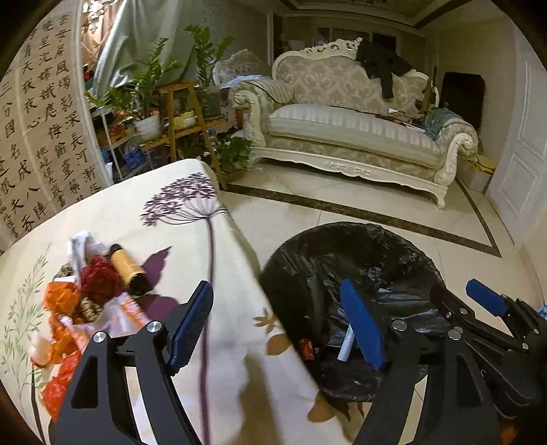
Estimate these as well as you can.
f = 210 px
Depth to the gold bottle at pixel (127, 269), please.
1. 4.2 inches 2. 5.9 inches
2

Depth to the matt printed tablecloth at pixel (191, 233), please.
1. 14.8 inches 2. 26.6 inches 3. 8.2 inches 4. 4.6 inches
3

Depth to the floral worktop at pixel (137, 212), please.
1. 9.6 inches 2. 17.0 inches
1

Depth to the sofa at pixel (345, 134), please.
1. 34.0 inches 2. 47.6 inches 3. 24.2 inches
2

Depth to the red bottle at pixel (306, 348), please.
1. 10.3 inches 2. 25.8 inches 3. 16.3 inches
1

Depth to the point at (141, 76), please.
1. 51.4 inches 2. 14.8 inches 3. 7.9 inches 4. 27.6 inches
4

